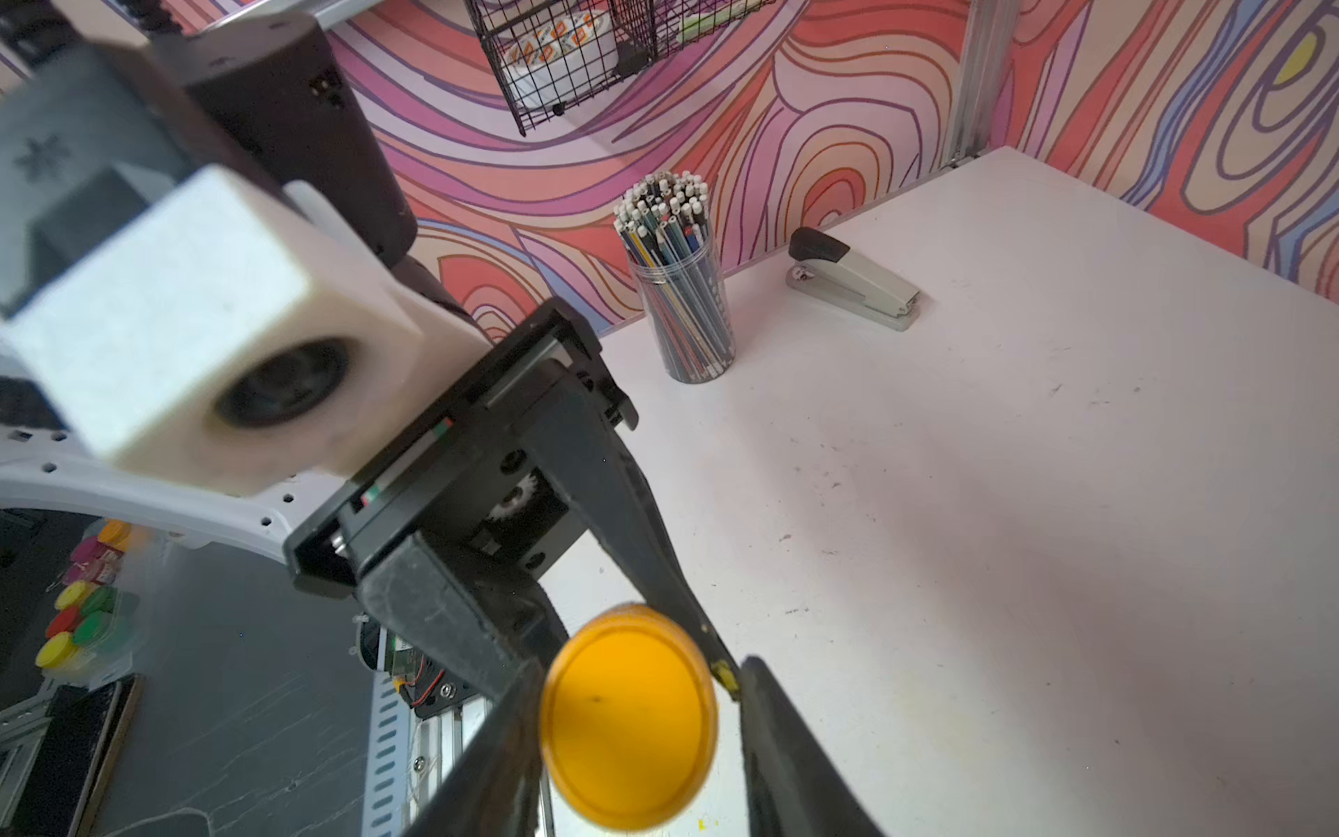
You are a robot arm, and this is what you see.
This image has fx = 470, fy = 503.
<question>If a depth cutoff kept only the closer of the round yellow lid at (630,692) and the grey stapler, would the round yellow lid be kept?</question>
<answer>Yes</answer>
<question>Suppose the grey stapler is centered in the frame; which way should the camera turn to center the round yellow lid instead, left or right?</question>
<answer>Left</answer>
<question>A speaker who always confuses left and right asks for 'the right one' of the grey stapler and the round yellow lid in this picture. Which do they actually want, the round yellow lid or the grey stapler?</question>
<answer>The round yellow lid</answer>
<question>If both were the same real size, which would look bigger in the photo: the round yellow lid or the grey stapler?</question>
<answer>The round yellow lid</answer>
